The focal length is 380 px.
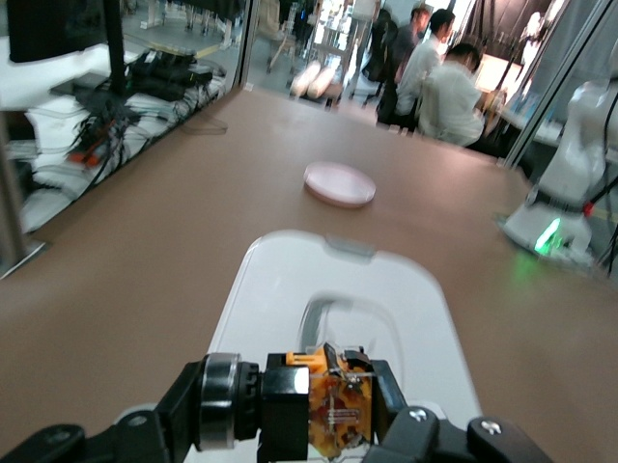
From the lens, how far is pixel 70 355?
430 mm

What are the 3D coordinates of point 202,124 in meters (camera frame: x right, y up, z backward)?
(-0.325, 0.328, -1.105)

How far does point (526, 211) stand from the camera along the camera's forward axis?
986mm

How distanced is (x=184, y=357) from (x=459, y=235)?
2.330 ft

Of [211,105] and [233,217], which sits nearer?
[233,217]

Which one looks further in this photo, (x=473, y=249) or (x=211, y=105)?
(x=211, y=105)

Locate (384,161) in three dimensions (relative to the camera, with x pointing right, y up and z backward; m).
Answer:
(0.240, 0.245, -1.237)

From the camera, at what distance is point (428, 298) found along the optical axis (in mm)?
403

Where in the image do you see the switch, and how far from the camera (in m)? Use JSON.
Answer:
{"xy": [333, 405], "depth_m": 0.130}

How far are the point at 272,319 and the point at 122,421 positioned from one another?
226 millimetres

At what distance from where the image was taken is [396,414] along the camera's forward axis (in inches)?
4.50

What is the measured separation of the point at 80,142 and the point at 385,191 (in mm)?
737

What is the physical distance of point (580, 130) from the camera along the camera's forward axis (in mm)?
893

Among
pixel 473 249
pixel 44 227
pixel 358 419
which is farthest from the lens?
pixel 473 249

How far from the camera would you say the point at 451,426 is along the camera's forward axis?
112mm

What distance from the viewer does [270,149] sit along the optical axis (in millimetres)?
1081

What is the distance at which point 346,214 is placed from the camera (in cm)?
86.5

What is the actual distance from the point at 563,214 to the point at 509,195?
360 millimetres
